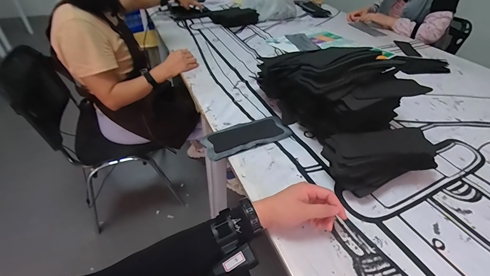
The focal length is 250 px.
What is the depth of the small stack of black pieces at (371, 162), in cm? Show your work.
Endpoints: (330, 173), (424, 136)
True size ≈ 21.3 cm
Size in pixels = √((424 − 330)² + (173 − 136)²) = 101 px
Depth = focal length × true size ÷ size in pixels = 250 × 21.3 ÷ 101 = 52.7 cm
